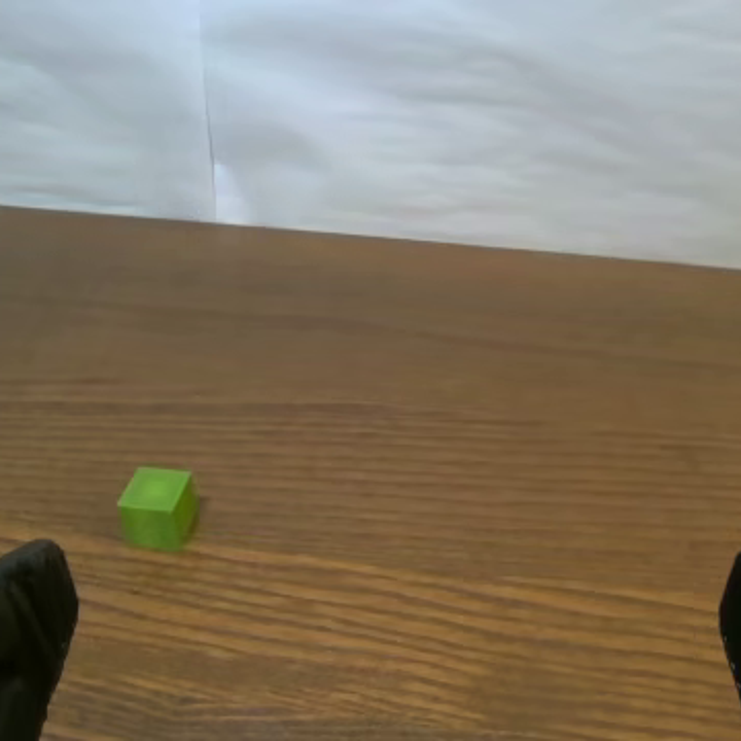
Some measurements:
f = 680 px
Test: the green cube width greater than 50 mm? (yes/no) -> No.
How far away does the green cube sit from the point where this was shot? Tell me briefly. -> Approximately 310 mm.
